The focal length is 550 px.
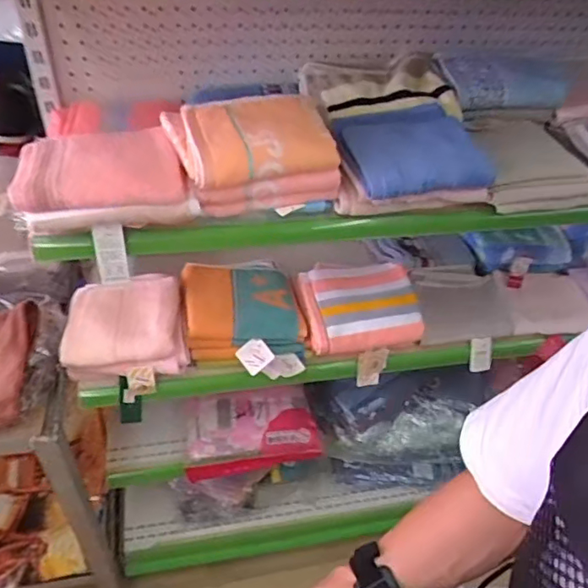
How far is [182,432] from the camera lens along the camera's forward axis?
1.149 m

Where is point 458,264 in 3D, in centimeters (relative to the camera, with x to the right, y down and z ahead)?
(33.4, -5.9, 112.5)

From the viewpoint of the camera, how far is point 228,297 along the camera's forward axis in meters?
0.938

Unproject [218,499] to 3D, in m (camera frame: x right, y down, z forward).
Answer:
(-0.172, 0.468, 1.261)

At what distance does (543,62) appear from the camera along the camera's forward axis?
0.992 m

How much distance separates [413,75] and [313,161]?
0.962 feet

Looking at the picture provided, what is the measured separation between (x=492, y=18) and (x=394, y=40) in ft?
0.564

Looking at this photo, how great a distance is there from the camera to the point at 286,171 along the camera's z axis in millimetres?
687

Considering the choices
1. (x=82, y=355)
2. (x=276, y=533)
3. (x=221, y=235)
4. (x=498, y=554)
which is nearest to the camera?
(x=498, y=554)

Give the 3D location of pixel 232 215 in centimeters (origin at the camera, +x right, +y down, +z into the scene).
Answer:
(-7.9, -10.1, 71.7)

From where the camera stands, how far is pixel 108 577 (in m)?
1.177

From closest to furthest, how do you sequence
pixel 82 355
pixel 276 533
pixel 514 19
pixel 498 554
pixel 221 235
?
1. pixel 498 554
2. pixel 221 235
3. pixel 82 355
4. pixel 514 19
5. pixel 276 533

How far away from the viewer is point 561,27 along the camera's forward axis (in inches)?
39.52

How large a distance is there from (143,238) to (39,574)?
81.4 centimetres

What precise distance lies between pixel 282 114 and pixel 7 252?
53.5 cm

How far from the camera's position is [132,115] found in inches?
36.71

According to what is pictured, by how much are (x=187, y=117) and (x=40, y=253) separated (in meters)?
0.257

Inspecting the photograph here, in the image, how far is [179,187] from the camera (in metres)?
0.660

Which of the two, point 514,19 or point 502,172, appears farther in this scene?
point 514,19

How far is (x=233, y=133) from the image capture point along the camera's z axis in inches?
26.74

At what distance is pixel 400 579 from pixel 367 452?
661 millimetres

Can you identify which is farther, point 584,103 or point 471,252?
point 471,252
